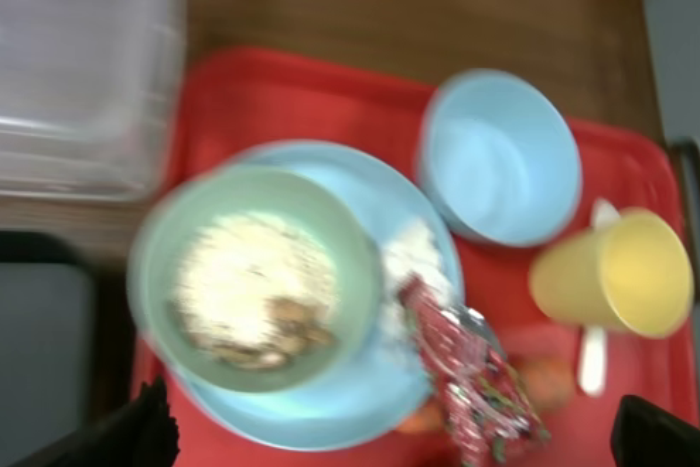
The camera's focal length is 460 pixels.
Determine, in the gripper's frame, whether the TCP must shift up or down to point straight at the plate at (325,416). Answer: Down
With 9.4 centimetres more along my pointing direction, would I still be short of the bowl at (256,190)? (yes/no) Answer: Yes
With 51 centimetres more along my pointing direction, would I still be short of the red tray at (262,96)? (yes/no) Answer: No
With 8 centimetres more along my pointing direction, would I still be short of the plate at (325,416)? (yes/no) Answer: Yes
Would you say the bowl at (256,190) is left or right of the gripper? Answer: Left
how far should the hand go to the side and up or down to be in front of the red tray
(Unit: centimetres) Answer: 8.7 centimetres left, then 3.4 centimetres up
